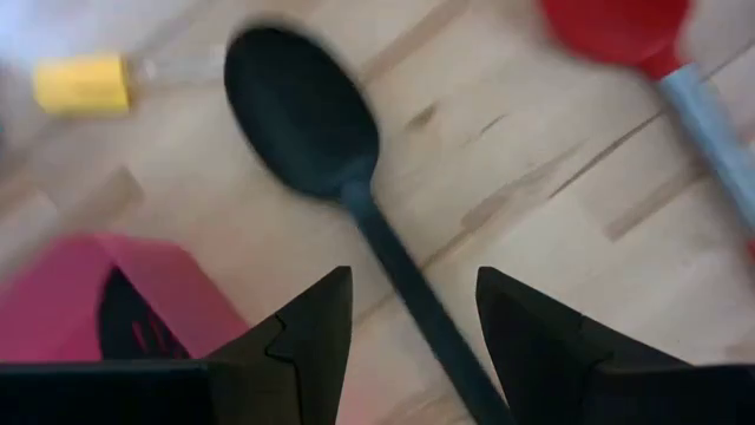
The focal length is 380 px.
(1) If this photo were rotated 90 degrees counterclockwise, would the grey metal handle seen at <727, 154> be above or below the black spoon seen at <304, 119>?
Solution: above
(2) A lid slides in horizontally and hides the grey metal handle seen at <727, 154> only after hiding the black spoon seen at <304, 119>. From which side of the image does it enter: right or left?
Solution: left
